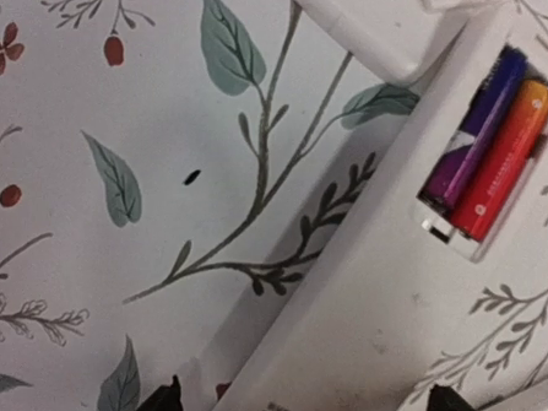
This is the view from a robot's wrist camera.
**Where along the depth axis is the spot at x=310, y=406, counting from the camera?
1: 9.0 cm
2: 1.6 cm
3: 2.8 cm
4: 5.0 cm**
1

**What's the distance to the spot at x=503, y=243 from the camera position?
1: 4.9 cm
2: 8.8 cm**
2

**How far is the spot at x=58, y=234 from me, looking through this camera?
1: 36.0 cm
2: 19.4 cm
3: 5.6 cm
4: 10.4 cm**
4

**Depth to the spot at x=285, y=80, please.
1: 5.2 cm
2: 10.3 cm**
2

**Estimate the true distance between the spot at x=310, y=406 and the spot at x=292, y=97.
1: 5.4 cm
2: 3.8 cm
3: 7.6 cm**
3

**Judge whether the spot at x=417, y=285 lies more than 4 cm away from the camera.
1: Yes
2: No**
1

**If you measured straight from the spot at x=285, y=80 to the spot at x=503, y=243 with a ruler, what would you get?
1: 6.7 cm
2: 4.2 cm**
1

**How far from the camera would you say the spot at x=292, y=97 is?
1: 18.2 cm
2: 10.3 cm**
2

